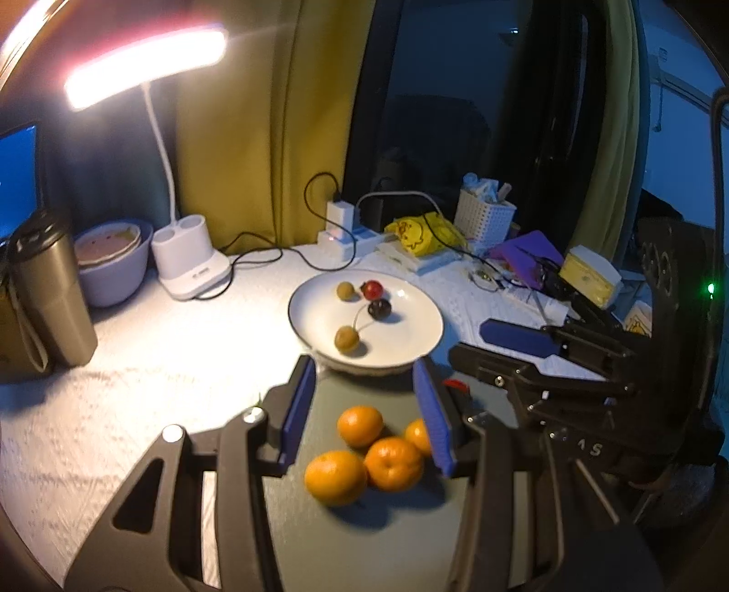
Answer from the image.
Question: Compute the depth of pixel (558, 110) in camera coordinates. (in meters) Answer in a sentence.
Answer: From where the picture was taken, pixel (558, 110) is about 0.678 meters away.

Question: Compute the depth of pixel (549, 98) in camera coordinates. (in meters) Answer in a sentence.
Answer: From where the picture was taken, pixel (549, 98) is about 0.678 meters away.

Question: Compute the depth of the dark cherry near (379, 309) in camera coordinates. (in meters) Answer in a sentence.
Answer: From where the picture was taken, the dark cherry near (379, 309) is about 0.327 meters away.

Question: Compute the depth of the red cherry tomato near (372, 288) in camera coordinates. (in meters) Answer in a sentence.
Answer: From where the picture was taken, the red cherry tomato near (372, 288) is about 0.361 meters away.

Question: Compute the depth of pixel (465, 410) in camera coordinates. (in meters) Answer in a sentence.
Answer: From where the picture was taken, pixel (465, 410) is about 0.081 meters away.

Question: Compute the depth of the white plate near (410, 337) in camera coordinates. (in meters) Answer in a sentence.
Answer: From where the picture was taken, the white plate near (410, 337) is about 0.323 meters away.

